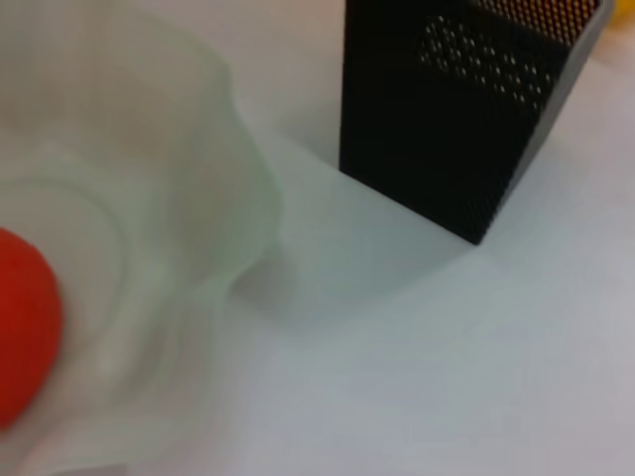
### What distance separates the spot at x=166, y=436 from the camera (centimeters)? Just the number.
22.6

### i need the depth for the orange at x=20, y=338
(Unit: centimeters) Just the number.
21.5

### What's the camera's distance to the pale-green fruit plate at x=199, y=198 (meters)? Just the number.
0.253

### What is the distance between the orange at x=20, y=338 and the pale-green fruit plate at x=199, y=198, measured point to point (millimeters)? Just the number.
85

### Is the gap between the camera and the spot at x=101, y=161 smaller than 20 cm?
no

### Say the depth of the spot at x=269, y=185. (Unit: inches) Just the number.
8.9

